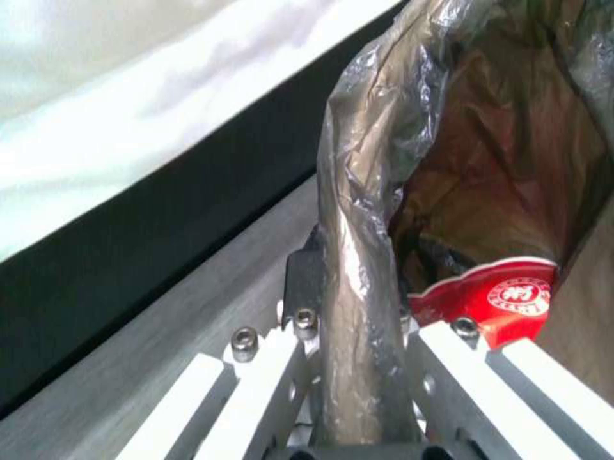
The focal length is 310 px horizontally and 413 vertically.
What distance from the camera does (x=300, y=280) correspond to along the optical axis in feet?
0.401

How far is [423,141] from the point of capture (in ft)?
0.379

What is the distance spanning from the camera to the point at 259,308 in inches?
9.58
